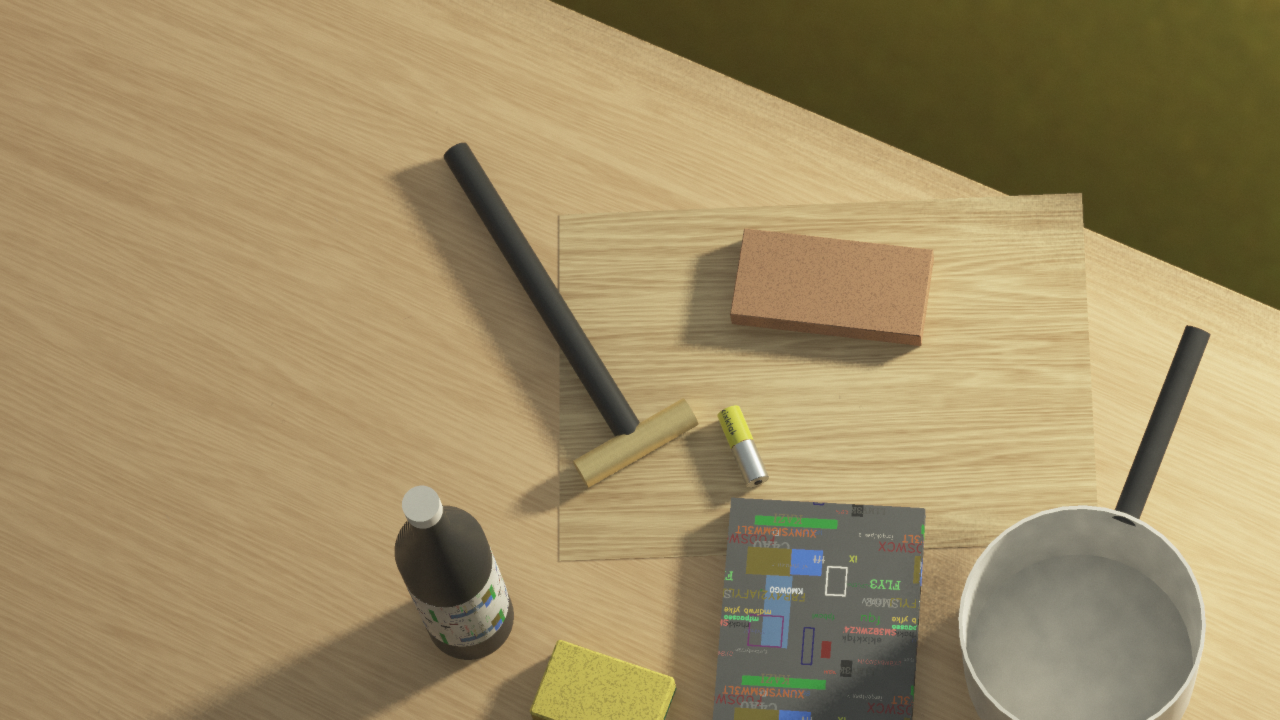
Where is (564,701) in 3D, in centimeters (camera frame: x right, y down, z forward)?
(-6.3, 28.7, 333.8)

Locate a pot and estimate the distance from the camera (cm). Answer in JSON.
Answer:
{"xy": [1090, 600], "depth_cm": 335.2}

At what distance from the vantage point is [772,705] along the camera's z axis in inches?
130.83

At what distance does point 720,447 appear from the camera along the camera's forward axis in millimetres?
3434

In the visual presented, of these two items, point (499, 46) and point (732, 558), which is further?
point (499, 46)

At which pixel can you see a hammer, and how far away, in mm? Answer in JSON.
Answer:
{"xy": [569, 335], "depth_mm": 3456}

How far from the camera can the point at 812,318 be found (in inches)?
135.55

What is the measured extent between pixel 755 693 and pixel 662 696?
78 mm

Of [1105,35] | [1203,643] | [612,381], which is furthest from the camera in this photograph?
[1105,35]

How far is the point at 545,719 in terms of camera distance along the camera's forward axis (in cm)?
333.6

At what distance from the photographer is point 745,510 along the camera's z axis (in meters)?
3.387

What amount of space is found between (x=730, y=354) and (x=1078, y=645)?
399mm

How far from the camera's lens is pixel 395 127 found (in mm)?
3572

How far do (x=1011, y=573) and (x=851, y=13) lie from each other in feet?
2.615

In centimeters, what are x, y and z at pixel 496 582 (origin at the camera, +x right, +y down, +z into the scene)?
(-11.9, 18.4, 328.5)

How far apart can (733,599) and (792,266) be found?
0.307m

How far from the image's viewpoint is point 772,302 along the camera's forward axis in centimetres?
345.1

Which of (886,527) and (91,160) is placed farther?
(91,160)

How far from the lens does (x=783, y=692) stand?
332.6 centimetres
